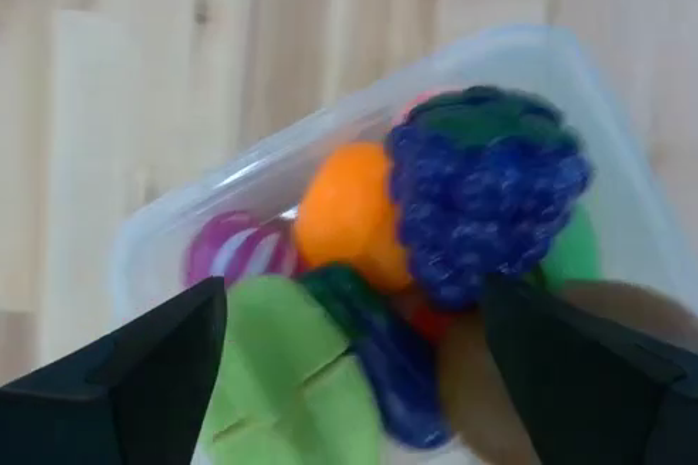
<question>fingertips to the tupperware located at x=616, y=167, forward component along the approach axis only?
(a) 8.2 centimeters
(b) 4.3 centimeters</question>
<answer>a</answer>
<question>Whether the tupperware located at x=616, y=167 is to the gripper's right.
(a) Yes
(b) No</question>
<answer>a</answer>
